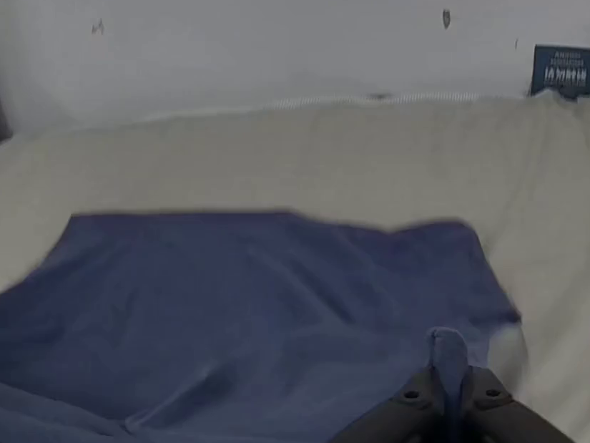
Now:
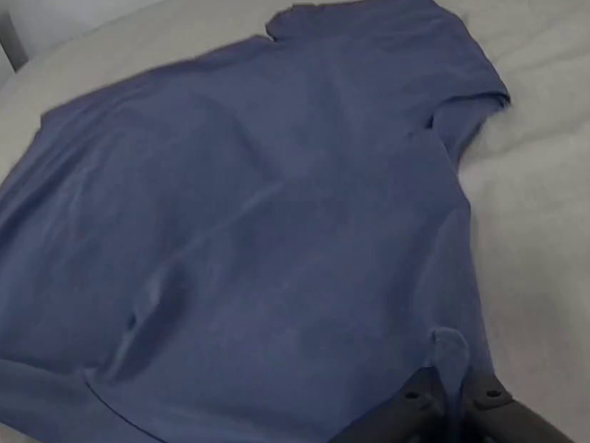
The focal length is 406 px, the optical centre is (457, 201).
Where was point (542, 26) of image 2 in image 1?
out of view
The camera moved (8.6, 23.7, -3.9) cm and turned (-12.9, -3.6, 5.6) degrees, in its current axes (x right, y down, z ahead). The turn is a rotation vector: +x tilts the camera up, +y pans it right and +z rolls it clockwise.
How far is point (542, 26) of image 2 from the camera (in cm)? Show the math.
Match in image 1: out of view, so can't triangulate
Depth ≈ 38.9 cm
